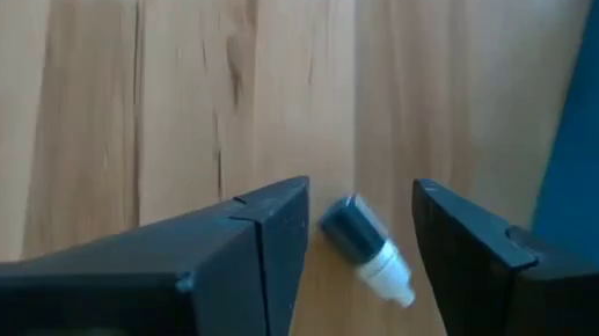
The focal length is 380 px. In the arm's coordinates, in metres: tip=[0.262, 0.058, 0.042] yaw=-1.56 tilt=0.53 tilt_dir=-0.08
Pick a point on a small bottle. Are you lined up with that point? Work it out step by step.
Small bottle: pixel (366, 249)
Going straight down, the gripper lands at: (348, 192)
Offset right in the picture ~ 0.007 m
Offset up in the picture ~ -0.023 m
Picture right, in the arm's axes = (cos(yaw), sin(yaw)) = (cos(-1.56), sin(-1.56)) = (0.011, -1.000)
Picture up, in the arm's axes = (-sin(yaw), cos(yaw)) = (1.000, 0.011)
Move = offset right * picture right + offset up * picture up = 0.007 * (0.011, -1.000) + (-0.023) * (1.000, 0.011) = (-0.023, -0.007) m
New position = tip + move = (0.262, 0.058) + (-0.023, -0.007) = (0.239, 0.051) m
Length of the move = sqrt((-0.023)**2 + (-0.007)**2) = 0.024 m
Lined up (within 0.02 m)? 0.024 >= 0.02, so no
